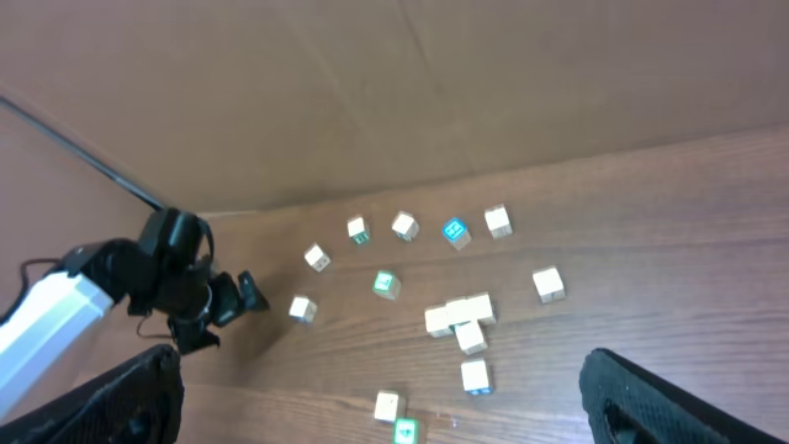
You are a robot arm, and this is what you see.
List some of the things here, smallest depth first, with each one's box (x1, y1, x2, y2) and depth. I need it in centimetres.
1. white cube: [461, 359, 492, 395], 48.5 cm
2. white cube: [533, 266, 566, 303], 50.6 cm
3. white cube: [374, 391, 406, 423], 50.9 cm
4. white cube: [455, 321, 487, 355], 51.6 cm
5. white cube: [466, 292, 497, 326], 52.8 cm
6. white cube: [445, 297, 476, 327], 54.1 cm
7. white cube: [425, 306, 454, 338], 54.5 cm
8. white cube: [484, 205, 513, 238], 59.1 cm
9. blue and white cube: [443, 217, 471, 250], 61.1 cm
10. green and white cube: [374, 270, 401, 300], 61.4 cm
11. white cube: [290, 295, 317, 323], 66.2 cm
12. white cube: [392, 211, 419, 242], 66.3 cm
13. white cube: [348, 216, 370, 244], 70.5 cm
14. white cube: [305, 243, 330, 271], 72.0 cm

